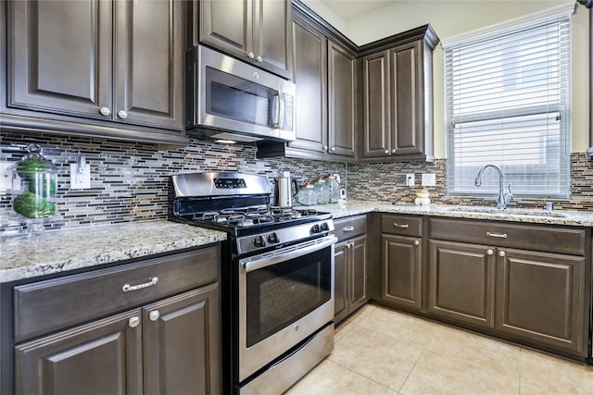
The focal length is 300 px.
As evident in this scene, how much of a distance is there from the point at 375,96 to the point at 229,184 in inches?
67.1

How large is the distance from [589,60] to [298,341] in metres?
2.75

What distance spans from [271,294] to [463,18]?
2.93 meters

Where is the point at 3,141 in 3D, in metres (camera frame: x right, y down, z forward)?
(-1.25, -0.24, 1.27)

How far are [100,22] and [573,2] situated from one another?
3103 mm

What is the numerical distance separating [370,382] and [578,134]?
7.66 ft

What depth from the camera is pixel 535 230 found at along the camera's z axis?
6.21 feet

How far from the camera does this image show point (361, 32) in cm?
332

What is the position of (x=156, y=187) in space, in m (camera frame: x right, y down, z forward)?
(-0.82, -0.06, 1.75)

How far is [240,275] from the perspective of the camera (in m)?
1.33

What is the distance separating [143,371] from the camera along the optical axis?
1094 mm

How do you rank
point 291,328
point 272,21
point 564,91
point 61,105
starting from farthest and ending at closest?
point 564,91
point 272,21
point 291,328
point 61,105

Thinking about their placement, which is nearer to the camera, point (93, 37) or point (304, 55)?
point (93, 37)

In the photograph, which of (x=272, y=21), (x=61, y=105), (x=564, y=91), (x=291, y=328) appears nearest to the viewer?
(x=61, y=105)

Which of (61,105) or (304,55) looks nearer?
(61,105)

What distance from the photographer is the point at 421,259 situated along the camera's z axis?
7.69ft

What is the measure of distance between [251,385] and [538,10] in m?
3.30

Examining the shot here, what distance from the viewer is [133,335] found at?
107cm

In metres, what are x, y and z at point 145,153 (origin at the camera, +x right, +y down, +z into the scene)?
(-0.86, -0.25, 1.70)

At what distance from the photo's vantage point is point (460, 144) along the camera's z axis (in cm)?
273

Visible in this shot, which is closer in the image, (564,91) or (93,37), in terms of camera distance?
(93,37)

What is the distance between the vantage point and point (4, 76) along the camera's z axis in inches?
40.0

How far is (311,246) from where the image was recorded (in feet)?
5.61
